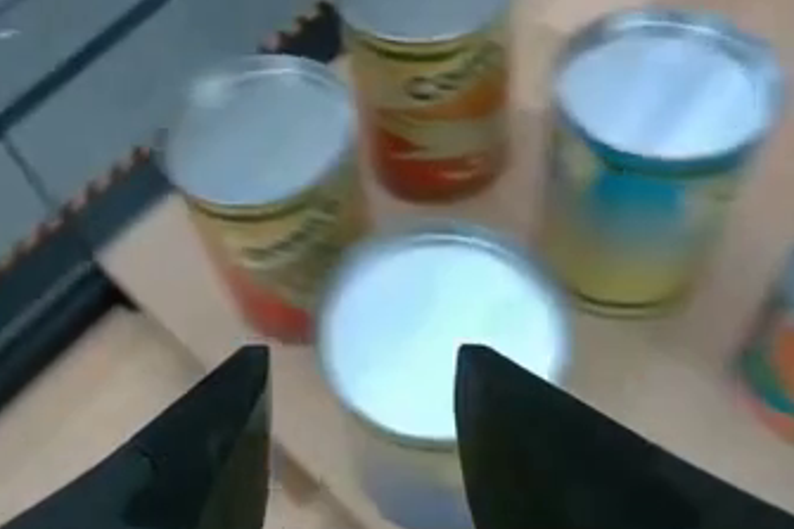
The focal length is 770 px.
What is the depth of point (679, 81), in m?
0.248
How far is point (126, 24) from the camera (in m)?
1.945
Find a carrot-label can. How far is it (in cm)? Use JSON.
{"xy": [259, 148], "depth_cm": 26.6}
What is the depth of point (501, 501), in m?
0.087
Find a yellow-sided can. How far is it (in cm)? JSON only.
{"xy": [669, 79], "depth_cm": 25.0}
